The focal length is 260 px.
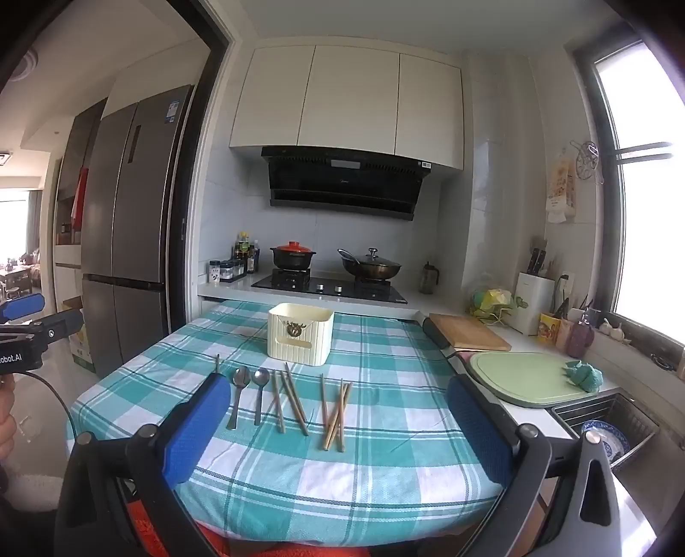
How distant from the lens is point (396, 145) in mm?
1166

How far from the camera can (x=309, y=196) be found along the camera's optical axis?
1.502 m

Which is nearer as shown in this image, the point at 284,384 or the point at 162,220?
the point at 284,384

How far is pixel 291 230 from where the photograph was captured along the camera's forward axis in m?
1.656

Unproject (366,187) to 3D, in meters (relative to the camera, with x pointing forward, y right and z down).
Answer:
(1.433, 0.167, -0.634)

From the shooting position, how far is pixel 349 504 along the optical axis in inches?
10.73

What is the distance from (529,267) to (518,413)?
0.794m

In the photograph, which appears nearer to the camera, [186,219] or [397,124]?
[186,219]

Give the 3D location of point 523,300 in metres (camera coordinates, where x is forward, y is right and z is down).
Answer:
(0.914, 0.790, 0.020)

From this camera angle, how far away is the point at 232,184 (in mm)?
1348

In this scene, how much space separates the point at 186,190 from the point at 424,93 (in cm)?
133.7

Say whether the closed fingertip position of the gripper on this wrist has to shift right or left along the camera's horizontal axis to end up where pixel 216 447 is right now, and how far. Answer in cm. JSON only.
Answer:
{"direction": "left", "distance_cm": 19.6}

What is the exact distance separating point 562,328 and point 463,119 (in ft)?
3.906

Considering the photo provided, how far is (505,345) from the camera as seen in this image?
713 mm

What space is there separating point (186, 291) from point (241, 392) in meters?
0.789

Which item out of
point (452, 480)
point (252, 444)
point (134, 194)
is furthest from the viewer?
point (134, 194)

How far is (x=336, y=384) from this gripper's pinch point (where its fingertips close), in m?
0.501

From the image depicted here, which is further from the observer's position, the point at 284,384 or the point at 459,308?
the point at 459,308

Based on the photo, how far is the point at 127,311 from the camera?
1125mm

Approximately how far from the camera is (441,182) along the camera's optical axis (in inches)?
60.18

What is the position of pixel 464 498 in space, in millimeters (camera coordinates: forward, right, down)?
(269, 188, 299)

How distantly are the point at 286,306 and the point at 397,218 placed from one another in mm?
1140

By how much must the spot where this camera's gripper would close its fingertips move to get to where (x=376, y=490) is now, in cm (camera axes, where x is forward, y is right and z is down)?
(17.0, 5.5, 24.2)

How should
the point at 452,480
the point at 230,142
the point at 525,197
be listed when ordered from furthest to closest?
the point at 230,142 > the point at 525,197 > the point at 452,480

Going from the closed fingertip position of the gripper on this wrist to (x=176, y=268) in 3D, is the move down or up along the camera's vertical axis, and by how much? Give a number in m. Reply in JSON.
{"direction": "up", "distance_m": 0.167}

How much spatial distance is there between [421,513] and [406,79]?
1.738 metres

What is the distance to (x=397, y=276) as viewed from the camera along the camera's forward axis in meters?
1.689
